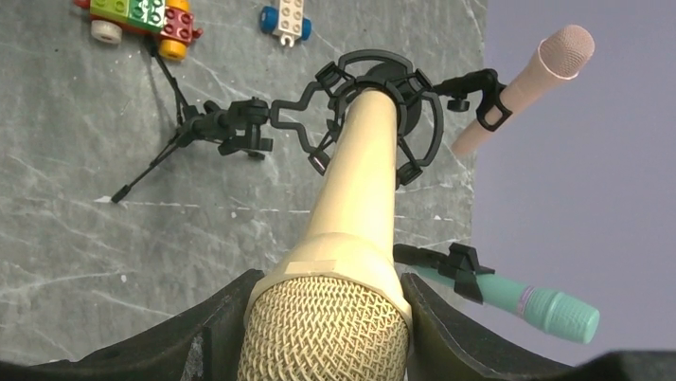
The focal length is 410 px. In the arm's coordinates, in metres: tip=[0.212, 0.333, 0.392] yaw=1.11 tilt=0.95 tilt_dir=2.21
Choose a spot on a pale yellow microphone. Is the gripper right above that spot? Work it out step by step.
Pale yellow microphone: at (355, 218)
Going straight down, the gripper lands at: (164, 224)
Gap right in the picture ~ 0.000 m
Gap up in the picture ~ 0.022 m
Picture right, in the arm's axes = (cos(yaw), sin(yaw)) = (cos(1.11), sin(1.11)) = (0.445, 0.896)
Picture up, in the arm's axes = (-sin(yaw), cos(yaw)) = (-0.896, 0.445)
Move = gap right * picture right + gap up * picture up = 0.000 * (0.445, 0.896) + 0.022 * (-0.896, 0.445) = (-0.020, 0.010) m
Goal = tip + move = (0.212, 0.333) + (-0.020, 0.010) = (0.192, 0.343) m
Distance to move = sqrt((-0.020)**2 + 0.010**2) = 0.022 m
Lined up (within 0.02 m)? 0.022 >= 0.02, so no
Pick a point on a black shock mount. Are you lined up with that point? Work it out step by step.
Black shock mount: at (400, 92)
Going straight down, the gripper lands at: (164, 224)
Gap right in the picture ~ 0.105 m
Gap up in the picture ~ 0.100 m
Picture right, in the arm's axes = (cos(yaw), sin(yaw)) = (cos(1.11), sin(1.11)) = (0.445, 0.896)
Picture up, in the arm's axes = (-sin(yaw), cos(yaw)) = (-0.896, 0.445)
Move = gap right * picture right + gap up * picture up = 0.105 * (0.445, 0.896) + 0.100 * (-0.896, 0.445) = (-0.043, 0.139) m
Goal = tip + move = (0.212, 0.333) + (-0.043, 0.139) = (0.169, 0.472) m
Distance to move = sqrt((-0.043)**2 + 0.139**2) = 0.145 m
Lined up (within 0.02 m)? 0.145 >= 0.02, so no
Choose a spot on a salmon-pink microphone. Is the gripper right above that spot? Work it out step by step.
Salmon-pink microphone: at (526, 86)
Going straight down, the gripper lands at: (164, 224)
Gap right in the picture ~ 0.336 m
Gap up in the picture ~ 0.153 m
Picture right, in the arm's axes = (cos(yaw), sin(yaw)) = (cos(1.11), sin(1.11)) = (0.445, 0.896)
Picture up, in the arm's axes = (-sin(yaw), cos(yaw)) = (-0.896, 0.445)
Move = gap right * picture right + gap up * picture up = 0.336 * (0.445, 0.896) + 0.153 * (-0.896, 0.445) = (0.012, 0.369) m
Goal = tip + move = (0.212, 0.333) + (0.012, 0.369) = (0.224, 0.702) m
Distance to move = sqrt(0.012**2 + 0.369**2) = 0.369 m
Lined up (within 0.02 m)? 0.369 >= 0.02, so no
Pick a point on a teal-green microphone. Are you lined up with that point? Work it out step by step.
Teal-green microphone: at (530, 306)
Going straight down, the gripper lands at: (164, 224)
Gap right in the picture ~ 0.304 m
Gap up in the picture ~ -0.079 m
Picture right, in the arm's axes = (cos(yaw), sin(yaw)) = (cos(1.11), sin(1.11)) = (0.445, 0.896)
Picture up, in the arm's axes = (-sin(yaw), cos(yaw)) = (-0.896, 0.445)
Move = gap right * picture right + gap up * picture up = 0.304 * (0.445, 0.896) + (-0.079) * (-0.896, 0.445) = (0.206, 0.237) m
Goal = tip + move = (0.212, 0.333) + (0.206, 0.237) = (0.418, 0.570) m
Distance to move = sqrt(0.206**2 + 0.237**2) = 0.314 m
Lined up (within 0.02 m)? 0.314 >= 0.02, so no
